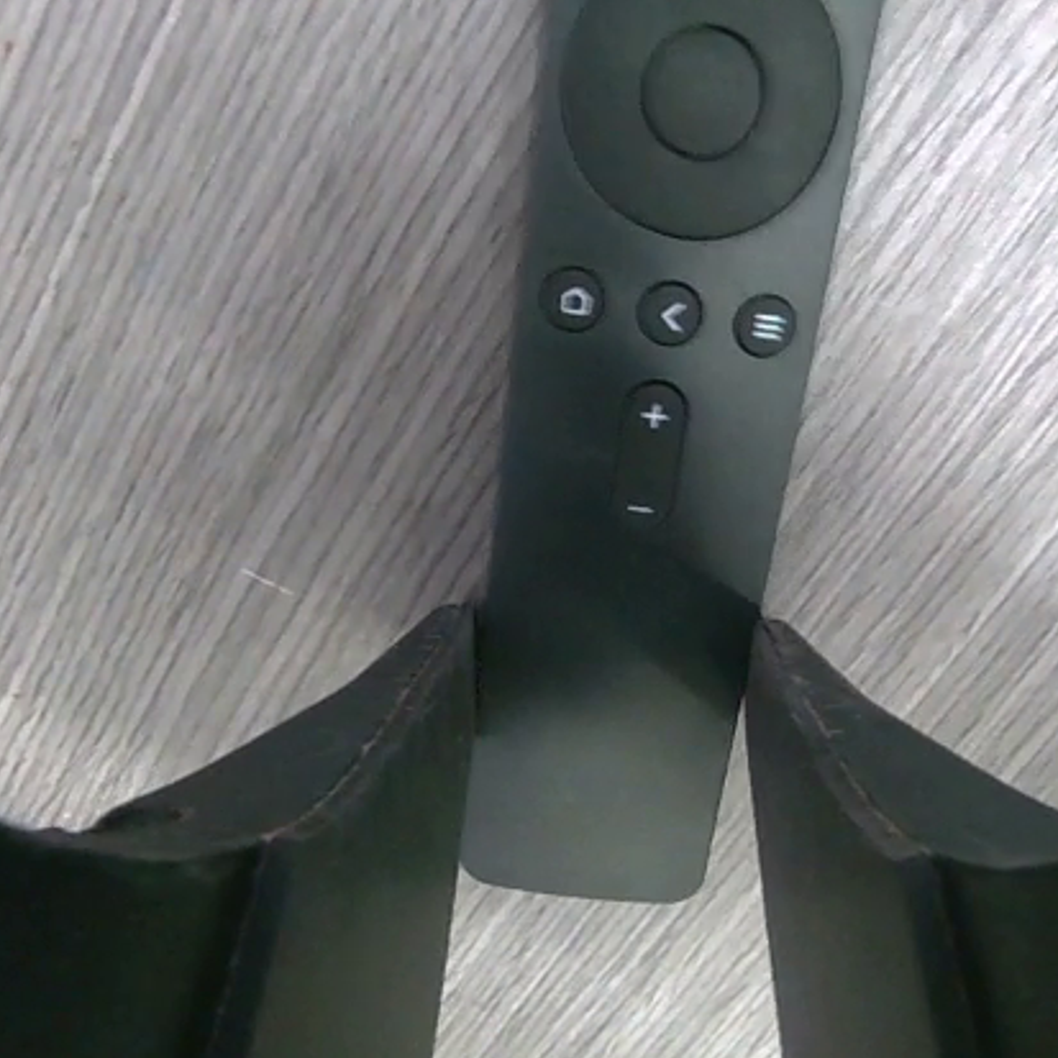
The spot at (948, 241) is 0 mm above the table.
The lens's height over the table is 138 mm.
